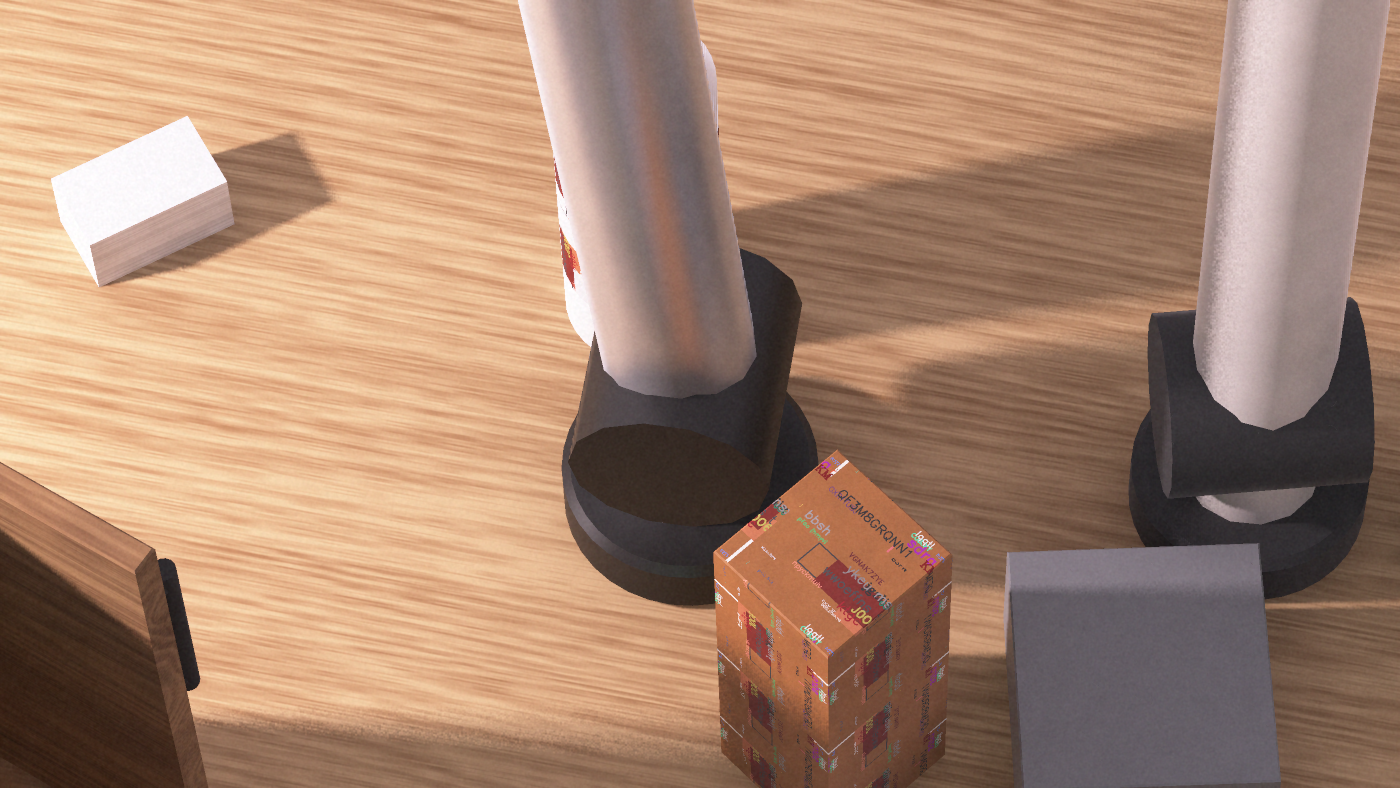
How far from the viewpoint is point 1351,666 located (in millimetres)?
2531

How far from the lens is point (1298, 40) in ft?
7.21

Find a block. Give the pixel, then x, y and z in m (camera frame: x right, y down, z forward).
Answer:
[143,201], at (-0.265, -0.092, 2.627)

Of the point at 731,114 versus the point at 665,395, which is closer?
the point at 665,395

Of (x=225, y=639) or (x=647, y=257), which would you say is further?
(x=225, y=639)

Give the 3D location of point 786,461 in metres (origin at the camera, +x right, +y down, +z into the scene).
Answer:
(0.040, 0.031, 2.552)

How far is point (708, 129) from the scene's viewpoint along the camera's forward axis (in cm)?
229.8

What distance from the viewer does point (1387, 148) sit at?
267.2 centimetres

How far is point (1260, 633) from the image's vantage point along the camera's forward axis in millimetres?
2468

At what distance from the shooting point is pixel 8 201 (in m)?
2.67

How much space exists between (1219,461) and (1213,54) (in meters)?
0.31

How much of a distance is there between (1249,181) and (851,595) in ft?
0.80

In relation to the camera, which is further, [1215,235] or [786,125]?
[786,125]

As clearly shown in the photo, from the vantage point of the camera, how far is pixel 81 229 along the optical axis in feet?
8.60

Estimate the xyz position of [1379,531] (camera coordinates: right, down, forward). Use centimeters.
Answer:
(31.6, 6.4, 256.6)

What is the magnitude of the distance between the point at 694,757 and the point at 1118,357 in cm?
29.0

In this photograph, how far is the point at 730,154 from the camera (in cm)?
267.9

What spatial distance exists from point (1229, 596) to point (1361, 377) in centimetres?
11.6
